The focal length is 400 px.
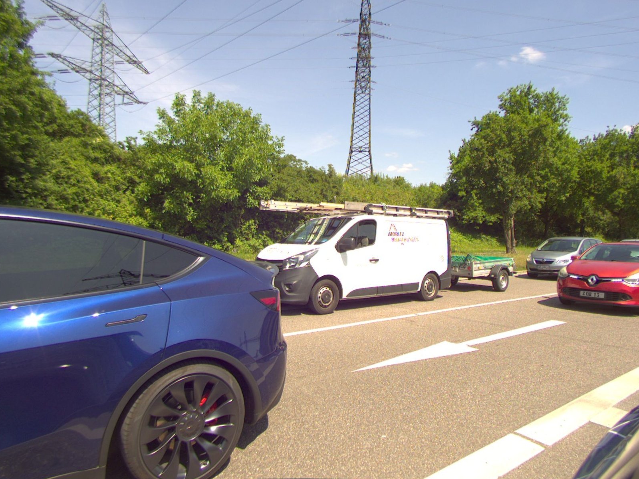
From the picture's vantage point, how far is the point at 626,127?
3390cm

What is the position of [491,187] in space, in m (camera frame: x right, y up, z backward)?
(9.06, 2.68, -21.35)

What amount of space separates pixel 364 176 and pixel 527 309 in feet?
95.6

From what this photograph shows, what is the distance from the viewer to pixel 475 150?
67.0 ft

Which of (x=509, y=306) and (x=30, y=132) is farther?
(x=30, y=132)

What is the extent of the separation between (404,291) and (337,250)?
7.22 ft

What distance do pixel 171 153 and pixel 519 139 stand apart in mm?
17949

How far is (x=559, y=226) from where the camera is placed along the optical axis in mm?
52409

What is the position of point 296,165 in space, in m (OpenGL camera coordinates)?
(-1.40, 4.33, -24.16)

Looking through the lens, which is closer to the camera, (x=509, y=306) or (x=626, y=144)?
(x=509, y=306)

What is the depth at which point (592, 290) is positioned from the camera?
27.4 feet

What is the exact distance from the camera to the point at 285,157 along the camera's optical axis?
23632mm

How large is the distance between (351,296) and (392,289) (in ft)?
3.47

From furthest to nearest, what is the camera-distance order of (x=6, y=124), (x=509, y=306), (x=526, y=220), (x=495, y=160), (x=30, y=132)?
(x=526, y=220) > (x=495, y=160) > (x=30, y=132) > (x=6, y=124) > (x=509, y=306)

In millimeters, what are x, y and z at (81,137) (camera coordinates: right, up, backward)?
(-12199, 5045, -19733)

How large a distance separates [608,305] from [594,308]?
0.99 feet

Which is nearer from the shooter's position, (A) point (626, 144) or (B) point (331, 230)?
(B) point (331, 230)

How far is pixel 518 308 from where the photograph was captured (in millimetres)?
8459

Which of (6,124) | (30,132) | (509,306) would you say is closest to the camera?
(509,306)

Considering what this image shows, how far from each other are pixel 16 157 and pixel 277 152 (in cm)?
1135

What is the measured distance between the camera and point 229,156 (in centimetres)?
1952

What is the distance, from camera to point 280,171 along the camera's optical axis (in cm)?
2324

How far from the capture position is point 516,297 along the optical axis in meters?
10.00
